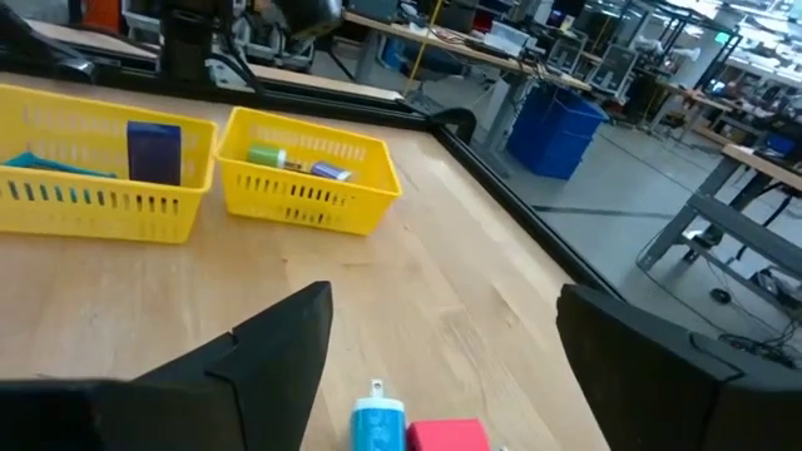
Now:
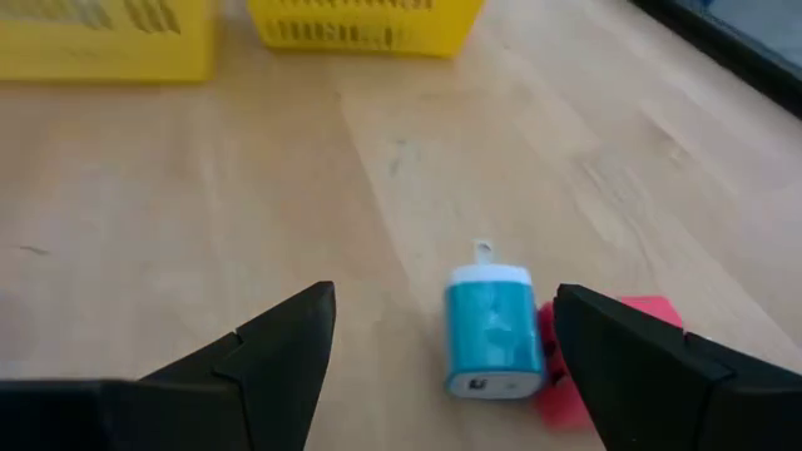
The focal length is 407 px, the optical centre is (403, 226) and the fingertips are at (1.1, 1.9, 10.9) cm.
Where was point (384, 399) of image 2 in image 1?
out of view
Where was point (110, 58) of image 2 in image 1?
[118, 225]
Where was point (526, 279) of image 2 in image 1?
[402, 408]
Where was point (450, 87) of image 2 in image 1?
[363, 258]
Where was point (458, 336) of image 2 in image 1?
[357, 445]
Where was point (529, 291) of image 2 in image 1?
[402, 416]
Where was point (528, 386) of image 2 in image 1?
out of view
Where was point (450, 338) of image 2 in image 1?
[352, 446]
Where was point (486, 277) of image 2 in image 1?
[377, 406]
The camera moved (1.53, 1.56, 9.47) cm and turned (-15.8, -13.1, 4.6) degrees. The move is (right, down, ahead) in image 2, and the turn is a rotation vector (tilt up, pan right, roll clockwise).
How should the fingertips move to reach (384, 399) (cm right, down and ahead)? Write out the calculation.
Same point in image 1: out of view, so can't triangulate
Estimated depth ≈ 12.9 cm
Right of the camera = (x − centre x) × depth / focal length = (384 − 403) × 12.9 / 407 = -0.6 cm
Down from the camera = (y − centre y) × depth / focal length = (399 − 226) × 12.9 / 407 = 5.5 cm
Offset = (right, down, depth) − fingertips = (-0.6, 5.5, 12.9) − (1.1, 1.9, 10.9) = (-1.7, 3.6, 2.0) cm
Between the fingers? no
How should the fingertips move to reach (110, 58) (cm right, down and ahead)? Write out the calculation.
Same point in image 1: (118, 225)
Lens distortion: small
Without the rotation = (118, 225) rotated by (15.8, 13.1, -4.6) degrees = (230, 134)
Disparity in x = 230 − 110 = 120 px
Pixels from centre = 230 − 403 = -173 px
Depth = (focal length × move right − pixels from centre × move ahead) / disparity = (407 × 1.53 − (-173) × 9.47) / 120 = (622.71 − (-1638.31)) / 120 = 2261.02 / 120 = 18.8 cm
Right of the camera ≈ -13.7 cm
Down from the camera ≈ -7.9 cm
Offset = (right, down, depth) − fingertips = (-13.7, -7.9, 18.8) − (1.1, 1.9, 10.9) = (-14.8, -9.8, 7.9) cm
Between the fingers? no
